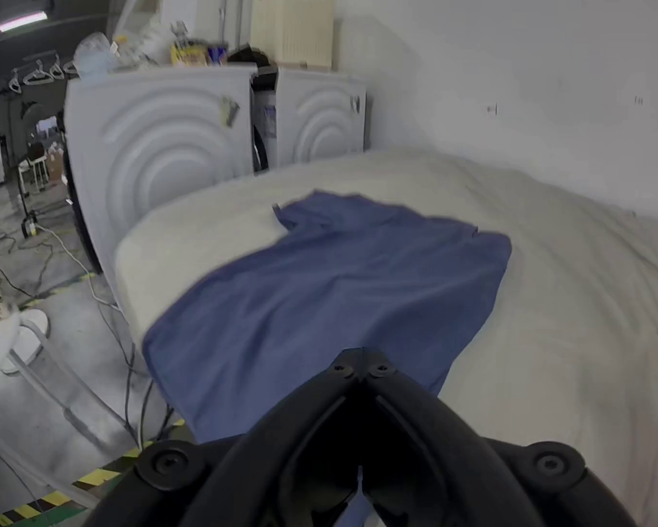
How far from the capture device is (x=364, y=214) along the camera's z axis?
47.9cm

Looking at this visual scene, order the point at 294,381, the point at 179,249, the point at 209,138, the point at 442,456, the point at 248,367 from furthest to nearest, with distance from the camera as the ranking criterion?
1. the point at 209,138
2. the point at 179,249
3. the point at 248,367
4. the point at 294,381
5. the point at 442,456

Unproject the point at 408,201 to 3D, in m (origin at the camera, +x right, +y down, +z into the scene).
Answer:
(0.166, -0.128, 0.546)

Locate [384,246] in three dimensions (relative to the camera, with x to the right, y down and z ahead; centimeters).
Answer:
(8.1, -2.4, 39.4)

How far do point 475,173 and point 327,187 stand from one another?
21.01 inches

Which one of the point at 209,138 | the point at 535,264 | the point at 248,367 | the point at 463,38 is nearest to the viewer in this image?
the point at 248,367

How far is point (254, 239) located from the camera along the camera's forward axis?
42.7 cm

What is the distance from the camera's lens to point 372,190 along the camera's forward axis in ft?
1.98

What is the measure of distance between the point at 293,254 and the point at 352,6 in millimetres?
1544

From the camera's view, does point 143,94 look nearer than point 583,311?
No

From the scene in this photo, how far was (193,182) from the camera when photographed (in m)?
0.71

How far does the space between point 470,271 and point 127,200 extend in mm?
769

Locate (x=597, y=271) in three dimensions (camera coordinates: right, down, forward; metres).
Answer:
(0.440, 0.031, 0.308)

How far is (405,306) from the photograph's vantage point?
0.24m

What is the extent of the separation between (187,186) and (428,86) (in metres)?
1.11

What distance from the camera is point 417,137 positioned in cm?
119.2

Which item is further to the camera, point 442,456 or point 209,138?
point 209,138

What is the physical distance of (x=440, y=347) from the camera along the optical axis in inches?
9.25

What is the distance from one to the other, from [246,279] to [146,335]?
5.70 inches

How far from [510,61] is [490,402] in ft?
4.08

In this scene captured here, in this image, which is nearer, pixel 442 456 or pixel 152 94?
pixel 442 456

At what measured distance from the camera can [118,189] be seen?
1.822 ft

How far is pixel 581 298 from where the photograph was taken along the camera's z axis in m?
0.27
